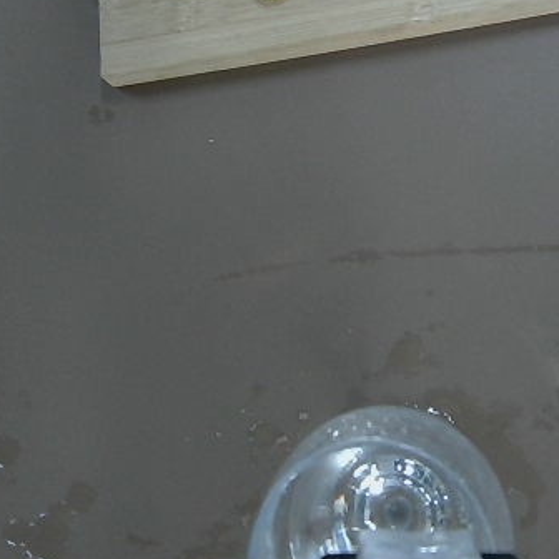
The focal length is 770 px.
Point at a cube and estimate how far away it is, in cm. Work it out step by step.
Location: (415, 556)
Edges: (356, 554), (479, 554)
Size in the image = 479 - 356 = 123 px
True size ≈ 2.4 cm
Distance = focal length * true size / size in the image = 770 * 2.4 / 123 = 15.0 cm
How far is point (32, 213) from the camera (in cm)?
43.9
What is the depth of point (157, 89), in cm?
45.1
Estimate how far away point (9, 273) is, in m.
0.431
